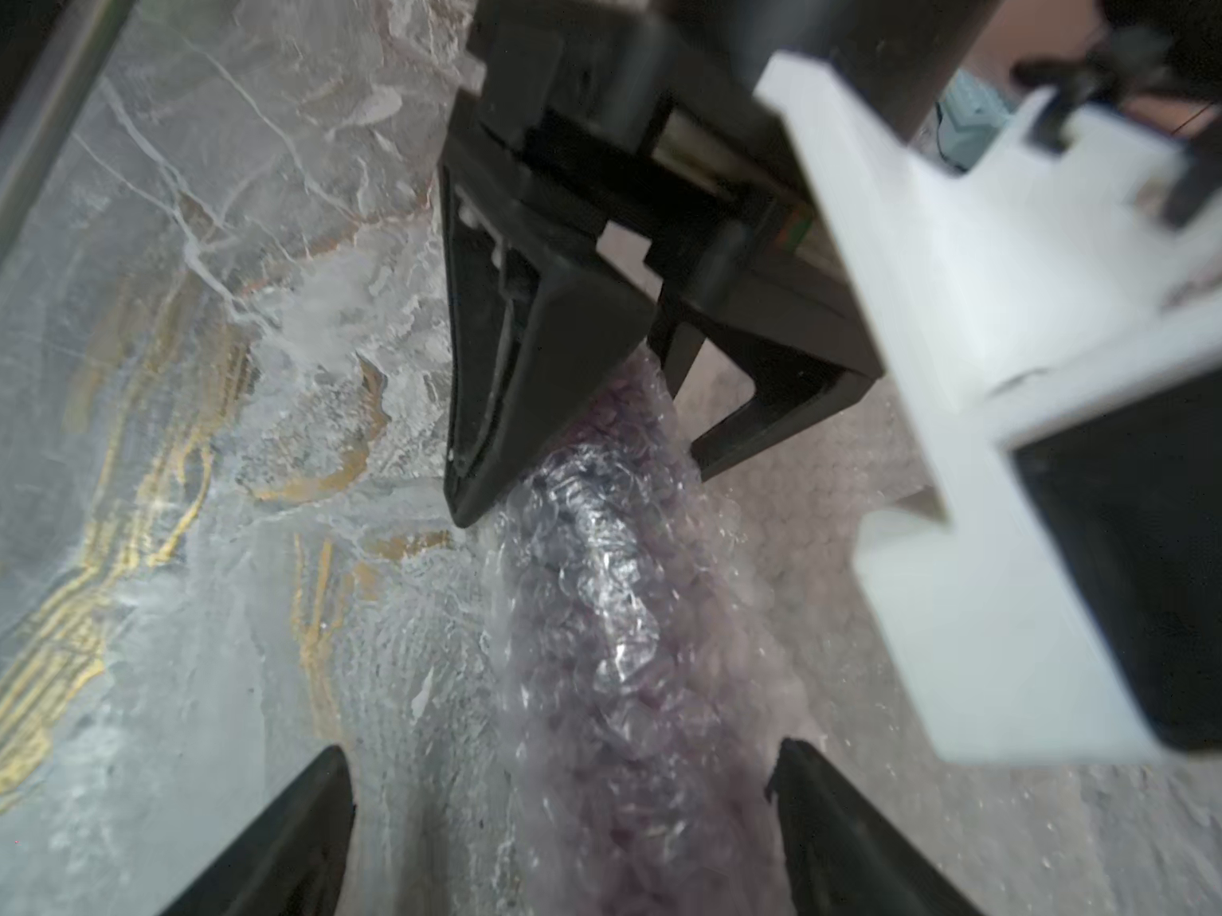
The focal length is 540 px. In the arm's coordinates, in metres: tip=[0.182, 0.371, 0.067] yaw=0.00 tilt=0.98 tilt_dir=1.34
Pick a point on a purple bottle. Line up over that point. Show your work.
Purple bottle: at (624, 827)
Going straight down, the gripper lands at: (509, 772)
Offset right in the picture ≈ 0.009 m
Offset up in the picture ≈ -0.007 m
Picture right, in the arm's axes = (cos(yaw), sin(yaw)) = (cos(0.00), sin(0.00)) = (1.000, 0.000)
Picture up, in the arm's axes = (-sin(yaw), cos(yaw)) = (0.000, 1.000)
Move = offset right × picture right + offset up × picture up = 0.009 × (1.000, 0.000) + (-0.007) × (0.000, 1.000) = (0.009, -0.007) m
Target = tip + move = (0.182, 0.371) + (0.009, -0.007) = (0.191, 0.364) m
Distance to move = √(0.009² + (-0.007)²) = 0.011 m
Lined up to begin with (within 0.02 m)? 0.011 < 0.02, so yes
